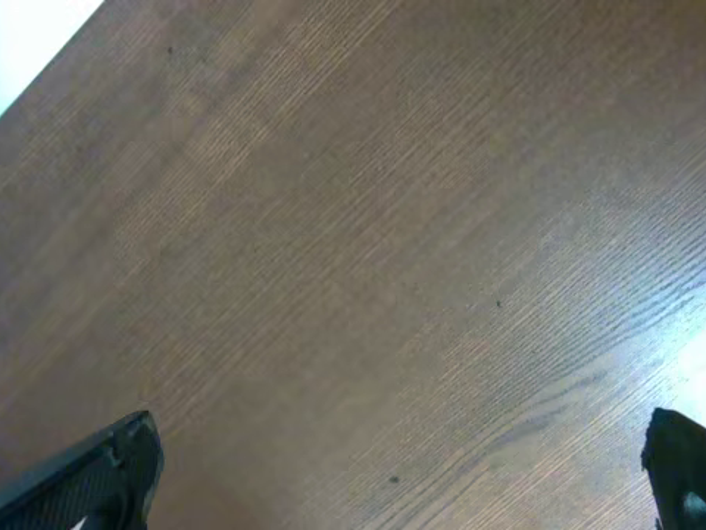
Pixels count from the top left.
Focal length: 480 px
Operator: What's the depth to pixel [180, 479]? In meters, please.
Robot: 0.359 m
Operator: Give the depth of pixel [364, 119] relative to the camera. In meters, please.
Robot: 0.320 m
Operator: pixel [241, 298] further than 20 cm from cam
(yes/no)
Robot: yes
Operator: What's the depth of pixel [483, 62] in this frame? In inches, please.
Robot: 12.0 in
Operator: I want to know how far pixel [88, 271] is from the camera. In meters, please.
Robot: 0.358 m
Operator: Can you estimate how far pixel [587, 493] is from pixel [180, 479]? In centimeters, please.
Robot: 29.0 cm
